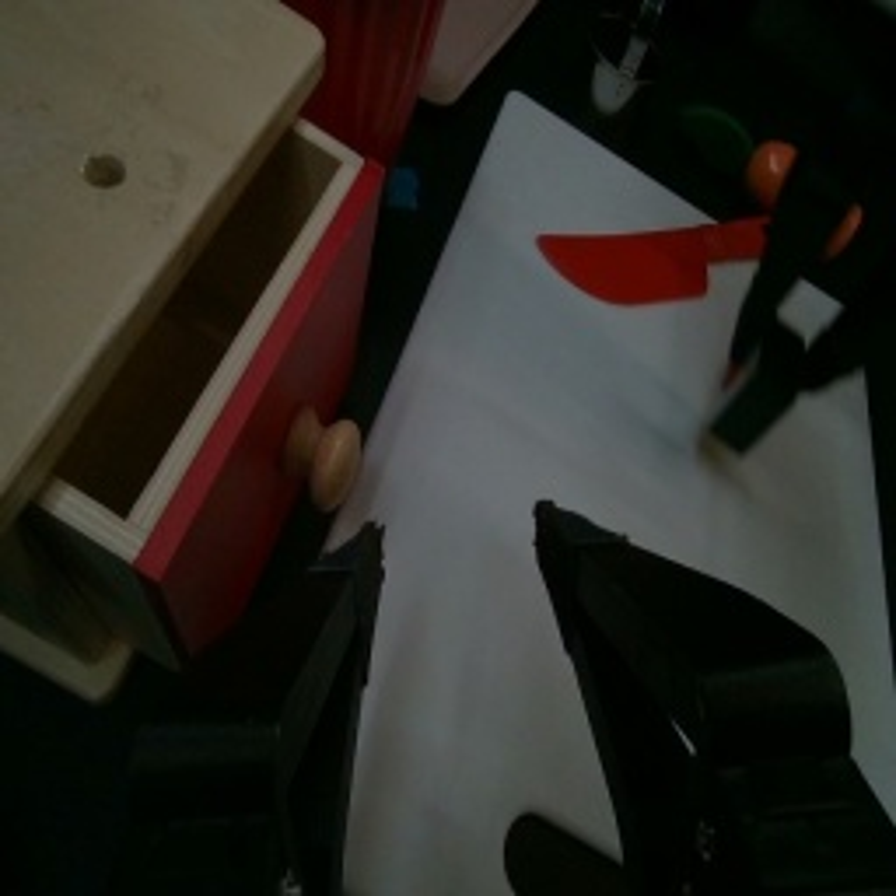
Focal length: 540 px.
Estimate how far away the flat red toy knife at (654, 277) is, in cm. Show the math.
True span ≈ 4.0 cm
Endpoints: (651, 233), (657, 303)
Span in pixels = √((657 - 651)² + (303 - 233)²) = 70 px
Depth = focal length × true span / span in pixels = 540 × 4.0 / 70 = 30.9 cm
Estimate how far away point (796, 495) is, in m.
0.29
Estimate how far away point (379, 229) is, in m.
0.28
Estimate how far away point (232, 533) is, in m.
0.14
